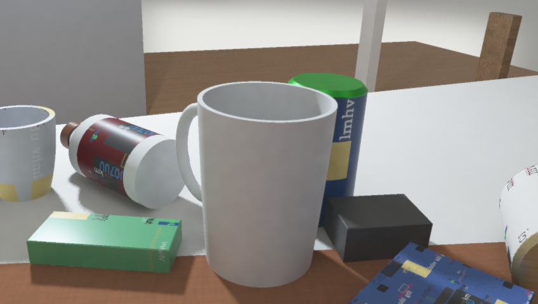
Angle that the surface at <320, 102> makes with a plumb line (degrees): 1
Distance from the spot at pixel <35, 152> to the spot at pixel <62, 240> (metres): 0.108
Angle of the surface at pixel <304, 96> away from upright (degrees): 1
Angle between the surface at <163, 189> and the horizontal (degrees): 90
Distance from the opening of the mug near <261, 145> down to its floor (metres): 0.121
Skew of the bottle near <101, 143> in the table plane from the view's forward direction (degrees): 55
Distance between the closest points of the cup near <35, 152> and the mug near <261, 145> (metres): 0.118
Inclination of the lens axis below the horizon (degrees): 23
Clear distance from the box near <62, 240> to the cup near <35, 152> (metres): 0.062
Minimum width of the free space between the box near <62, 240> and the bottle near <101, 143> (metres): 0.030
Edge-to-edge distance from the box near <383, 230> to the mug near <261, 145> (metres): 0.019
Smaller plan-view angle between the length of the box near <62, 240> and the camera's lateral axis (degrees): 2
